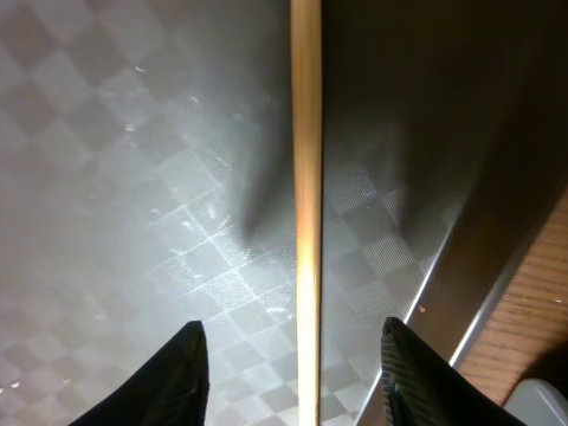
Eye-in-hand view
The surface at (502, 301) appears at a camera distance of 12 cm.
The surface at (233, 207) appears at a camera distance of 11 cm.
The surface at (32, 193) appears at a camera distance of 12 cm.
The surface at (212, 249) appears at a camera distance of 12 cm.
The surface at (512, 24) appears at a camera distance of 9 cm.
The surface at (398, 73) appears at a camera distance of 9 cm.
